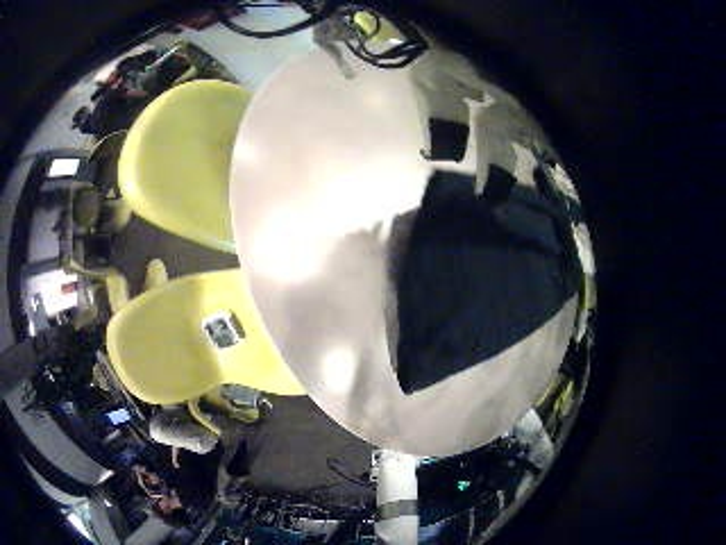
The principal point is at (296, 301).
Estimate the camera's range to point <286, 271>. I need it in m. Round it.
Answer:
0.19
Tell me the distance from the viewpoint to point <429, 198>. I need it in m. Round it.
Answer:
0.12
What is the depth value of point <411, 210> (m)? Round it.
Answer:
0.14
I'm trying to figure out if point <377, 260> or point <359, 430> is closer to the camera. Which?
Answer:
point <377, 260>
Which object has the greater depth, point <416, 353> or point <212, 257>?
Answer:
point <212, 257>
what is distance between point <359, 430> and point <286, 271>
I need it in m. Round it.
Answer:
0.26
